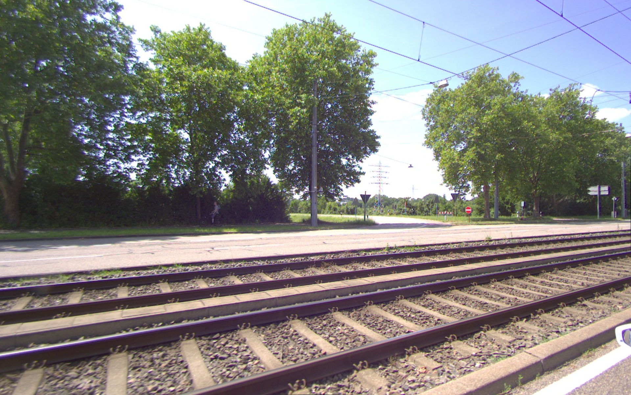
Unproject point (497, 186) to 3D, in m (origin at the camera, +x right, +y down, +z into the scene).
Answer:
(24.97, -1.81, 45.03)

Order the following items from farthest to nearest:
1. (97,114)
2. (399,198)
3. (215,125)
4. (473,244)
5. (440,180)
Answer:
1. (399,198)
2. (440,180)
3. (215,125)
4. (97,114)
5. (473,244)

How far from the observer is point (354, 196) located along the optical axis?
43.5 meters

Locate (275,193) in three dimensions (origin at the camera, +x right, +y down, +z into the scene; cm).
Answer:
(-422, -64, 3198)

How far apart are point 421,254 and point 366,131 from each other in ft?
71.3

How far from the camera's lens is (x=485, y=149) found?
33837mm

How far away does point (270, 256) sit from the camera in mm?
8474

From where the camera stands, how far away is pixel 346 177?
36.7 m

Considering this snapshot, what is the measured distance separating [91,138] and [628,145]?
83.3m

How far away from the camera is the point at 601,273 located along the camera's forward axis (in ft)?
25.3

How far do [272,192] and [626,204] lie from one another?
80253 mm

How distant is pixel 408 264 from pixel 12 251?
1156 cm

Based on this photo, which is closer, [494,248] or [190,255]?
[190,255]

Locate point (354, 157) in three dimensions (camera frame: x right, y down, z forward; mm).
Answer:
(3629, -4119, 32510)

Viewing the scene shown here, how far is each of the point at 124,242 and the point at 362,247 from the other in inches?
352

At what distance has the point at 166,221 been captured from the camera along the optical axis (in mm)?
24949

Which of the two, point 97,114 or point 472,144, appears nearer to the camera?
point 97,114

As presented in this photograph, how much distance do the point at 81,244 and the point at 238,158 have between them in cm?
1293

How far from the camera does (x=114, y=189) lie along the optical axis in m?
23.7

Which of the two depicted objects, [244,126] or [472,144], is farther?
[472,144]

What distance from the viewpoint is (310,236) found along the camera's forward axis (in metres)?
15.1

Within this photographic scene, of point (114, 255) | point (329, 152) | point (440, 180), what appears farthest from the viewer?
point (440, 180)

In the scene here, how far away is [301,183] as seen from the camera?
29.6 m
